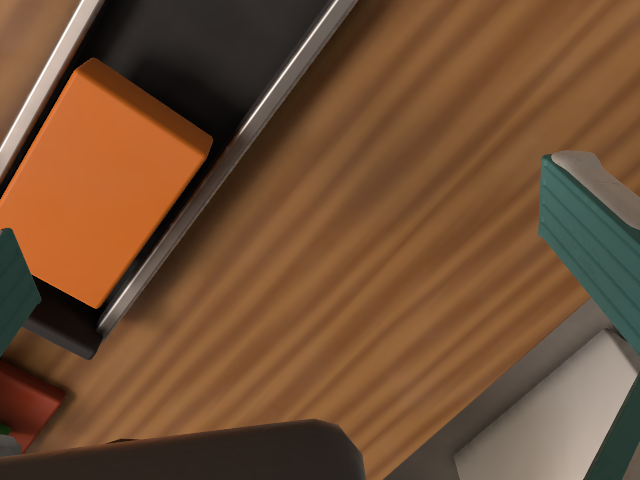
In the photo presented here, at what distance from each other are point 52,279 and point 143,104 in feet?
0.285

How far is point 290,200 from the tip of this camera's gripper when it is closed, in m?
0.124

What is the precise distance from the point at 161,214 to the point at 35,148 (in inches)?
2.06

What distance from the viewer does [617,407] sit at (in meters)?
1.176

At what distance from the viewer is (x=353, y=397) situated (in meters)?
0.357

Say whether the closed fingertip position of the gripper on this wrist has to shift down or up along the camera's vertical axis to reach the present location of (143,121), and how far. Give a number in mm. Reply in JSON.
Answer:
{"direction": "up", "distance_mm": 41}

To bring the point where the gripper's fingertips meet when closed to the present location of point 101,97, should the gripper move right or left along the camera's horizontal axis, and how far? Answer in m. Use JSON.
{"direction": "left", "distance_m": 0.068}

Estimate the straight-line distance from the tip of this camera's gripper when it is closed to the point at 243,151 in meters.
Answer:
0.096

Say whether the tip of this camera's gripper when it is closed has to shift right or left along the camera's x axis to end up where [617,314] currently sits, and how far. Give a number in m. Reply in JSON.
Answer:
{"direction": "right", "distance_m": 0.075}

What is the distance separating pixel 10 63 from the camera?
262mm

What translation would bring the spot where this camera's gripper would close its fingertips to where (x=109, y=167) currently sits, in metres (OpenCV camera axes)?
(-0.070, -0.025, 0.064)

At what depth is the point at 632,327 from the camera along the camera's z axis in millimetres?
127

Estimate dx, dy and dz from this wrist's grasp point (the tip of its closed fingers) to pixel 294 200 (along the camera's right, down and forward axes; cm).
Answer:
(-0.1, -1.6, 12.3)

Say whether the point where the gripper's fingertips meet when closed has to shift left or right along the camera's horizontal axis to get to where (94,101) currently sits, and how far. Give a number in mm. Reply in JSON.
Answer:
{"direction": "left", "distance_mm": 71}

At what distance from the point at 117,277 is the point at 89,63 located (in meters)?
0.088

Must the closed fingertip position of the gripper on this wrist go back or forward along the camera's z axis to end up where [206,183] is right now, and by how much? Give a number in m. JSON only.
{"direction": "forward", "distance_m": 0.093}

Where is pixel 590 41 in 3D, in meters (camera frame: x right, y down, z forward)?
(0.116, -0.085, 0.264)

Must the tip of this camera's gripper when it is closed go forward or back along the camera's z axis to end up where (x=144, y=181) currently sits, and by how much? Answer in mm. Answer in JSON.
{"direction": "forward", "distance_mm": 67}

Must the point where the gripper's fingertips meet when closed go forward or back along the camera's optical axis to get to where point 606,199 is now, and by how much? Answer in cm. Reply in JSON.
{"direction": "back", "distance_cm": 3.7}

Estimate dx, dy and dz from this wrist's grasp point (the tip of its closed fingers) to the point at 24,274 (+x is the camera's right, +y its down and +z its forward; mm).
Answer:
(-71, 13, -1)
